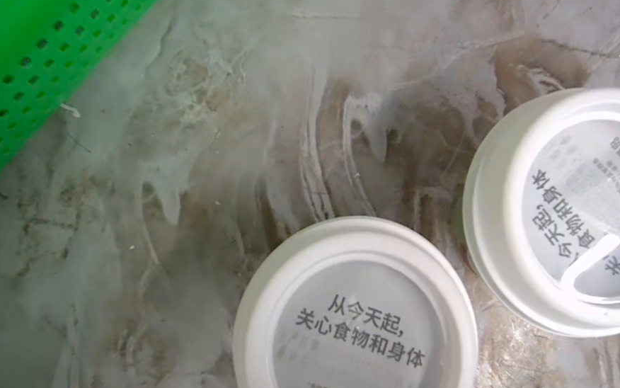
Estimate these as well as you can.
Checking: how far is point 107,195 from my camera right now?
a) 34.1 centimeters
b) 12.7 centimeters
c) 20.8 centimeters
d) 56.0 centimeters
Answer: c)
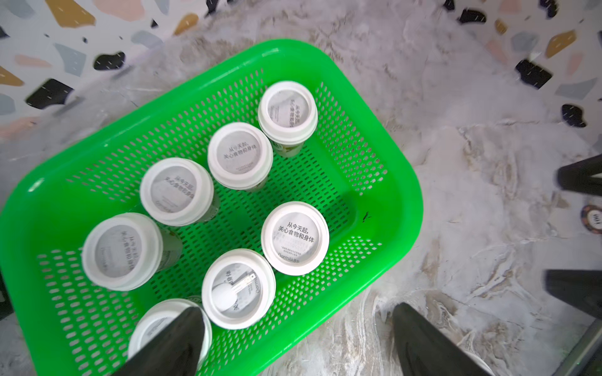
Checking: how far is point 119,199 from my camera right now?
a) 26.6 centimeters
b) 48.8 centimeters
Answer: a)
